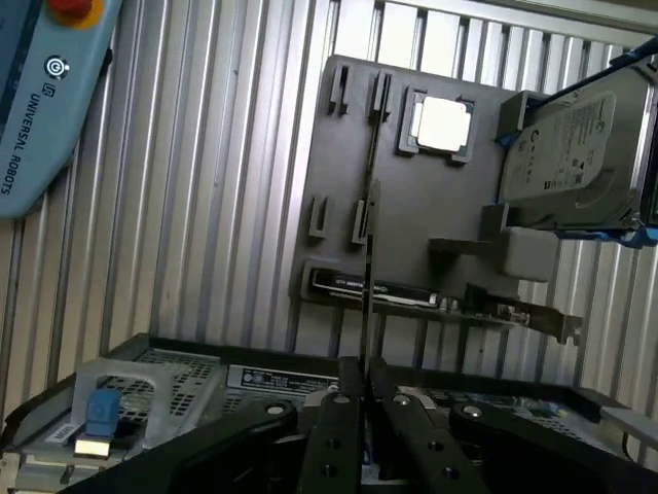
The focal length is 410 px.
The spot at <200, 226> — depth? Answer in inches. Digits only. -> 13.8
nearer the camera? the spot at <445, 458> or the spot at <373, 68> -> spot at <445, 458>
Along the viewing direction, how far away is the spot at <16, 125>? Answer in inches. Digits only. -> 11.7
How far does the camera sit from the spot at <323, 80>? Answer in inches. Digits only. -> 13.9
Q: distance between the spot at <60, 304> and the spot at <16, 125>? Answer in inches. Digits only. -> 5.7
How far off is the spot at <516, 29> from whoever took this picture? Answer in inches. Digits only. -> 14.6
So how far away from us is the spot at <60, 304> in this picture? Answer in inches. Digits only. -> 13.4
